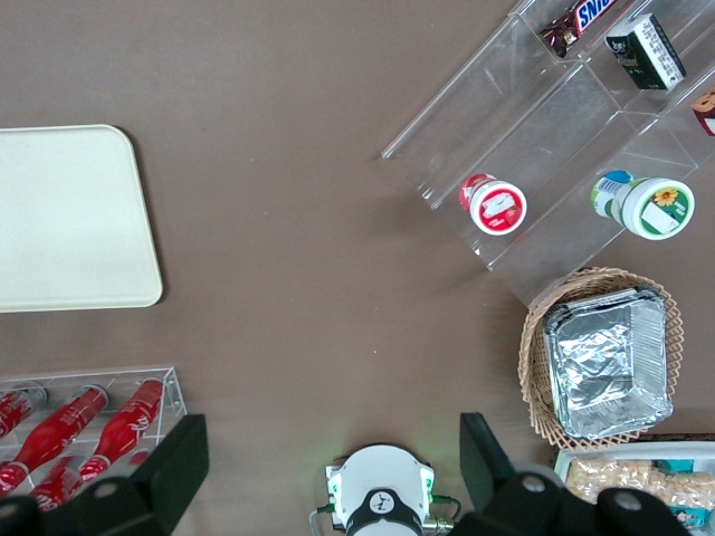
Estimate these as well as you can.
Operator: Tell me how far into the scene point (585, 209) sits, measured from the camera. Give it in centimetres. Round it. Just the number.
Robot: 56
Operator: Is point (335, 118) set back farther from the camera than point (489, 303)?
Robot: Nope.
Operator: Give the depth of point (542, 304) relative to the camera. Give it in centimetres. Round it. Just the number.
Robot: 58
